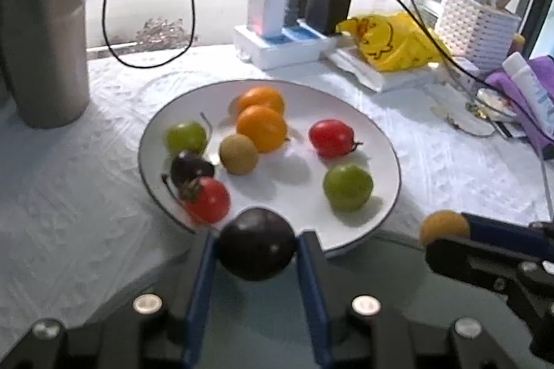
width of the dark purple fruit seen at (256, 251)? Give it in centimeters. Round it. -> 3
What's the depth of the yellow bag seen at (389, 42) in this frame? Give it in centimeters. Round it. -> 34
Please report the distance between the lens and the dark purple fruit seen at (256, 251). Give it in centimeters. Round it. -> 11
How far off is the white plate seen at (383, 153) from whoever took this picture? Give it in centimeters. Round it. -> 24
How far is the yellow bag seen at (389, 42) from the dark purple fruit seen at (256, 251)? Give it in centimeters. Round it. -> 31
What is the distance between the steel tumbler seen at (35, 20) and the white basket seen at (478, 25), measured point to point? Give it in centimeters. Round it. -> 49
